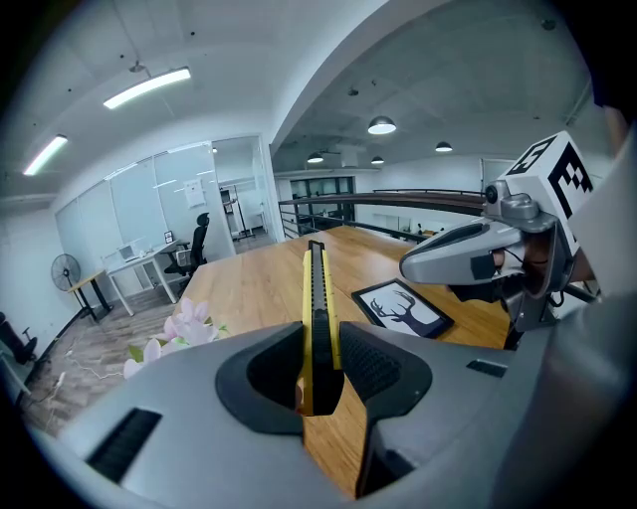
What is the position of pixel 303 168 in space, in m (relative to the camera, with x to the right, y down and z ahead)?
(-0.570, -3.080, 5.042)

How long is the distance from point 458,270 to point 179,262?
2635mm

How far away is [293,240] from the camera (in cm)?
92.6

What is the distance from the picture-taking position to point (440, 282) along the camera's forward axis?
0.10 meters

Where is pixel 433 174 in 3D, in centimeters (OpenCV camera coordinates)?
(407.6, -280.3, 424.0)

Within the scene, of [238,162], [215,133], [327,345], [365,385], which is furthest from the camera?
[238,162]

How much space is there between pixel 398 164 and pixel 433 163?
1.39m

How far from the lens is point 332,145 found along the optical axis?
4867mm

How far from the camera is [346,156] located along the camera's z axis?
492.3 cm

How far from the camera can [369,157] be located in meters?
5.41

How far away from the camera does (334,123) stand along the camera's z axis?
11.952 ft

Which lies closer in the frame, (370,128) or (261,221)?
(370,128)

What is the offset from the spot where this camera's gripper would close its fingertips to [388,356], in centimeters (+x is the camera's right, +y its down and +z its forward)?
(2.1, -1.0, -5.7)

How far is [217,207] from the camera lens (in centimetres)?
243.1

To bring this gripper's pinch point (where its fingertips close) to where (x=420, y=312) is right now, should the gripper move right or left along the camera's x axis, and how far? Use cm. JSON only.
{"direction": "right", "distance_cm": 22.1}

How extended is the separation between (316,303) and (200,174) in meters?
3.25

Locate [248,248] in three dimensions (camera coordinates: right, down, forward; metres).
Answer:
(-1.782, -0.126, 3.610)

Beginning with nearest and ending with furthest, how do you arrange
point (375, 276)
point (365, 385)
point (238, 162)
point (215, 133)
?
point (365, 385), point (375, 276), point (215, 133), point (238, 162)

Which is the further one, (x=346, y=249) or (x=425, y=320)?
(x=346, y=249)

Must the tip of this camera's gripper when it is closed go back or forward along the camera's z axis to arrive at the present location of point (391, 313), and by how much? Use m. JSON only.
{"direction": "forward", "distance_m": 0.196}

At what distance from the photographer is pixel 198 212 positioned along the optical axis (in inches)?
89.41

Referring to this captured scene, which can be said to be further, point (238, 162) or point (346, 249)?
point (238, 162)

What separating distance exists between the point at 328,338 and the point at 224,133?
11.244 feet

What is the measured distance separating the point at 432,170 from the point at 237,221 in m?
7.00

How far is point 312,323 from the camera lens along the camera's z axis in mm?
108

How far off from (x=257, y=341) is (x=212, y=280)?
0.66 m

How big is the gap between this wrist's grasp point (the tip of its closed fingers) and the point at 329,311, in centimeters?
0.8
